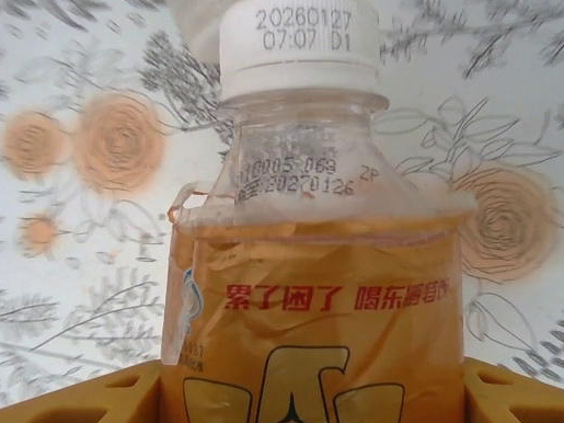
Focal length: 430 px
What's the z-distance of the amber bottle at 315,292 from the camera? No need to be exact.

0.06 m from the camera.

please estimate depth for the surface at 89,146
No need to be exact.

It's about 0.18 m away.

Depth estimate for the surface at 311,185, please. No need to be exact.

I'd estimate 0.06 m.

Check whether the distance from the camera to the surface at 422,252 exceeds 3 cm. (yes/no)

yes

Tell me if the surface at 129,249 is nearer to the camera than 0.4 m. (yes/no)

yes

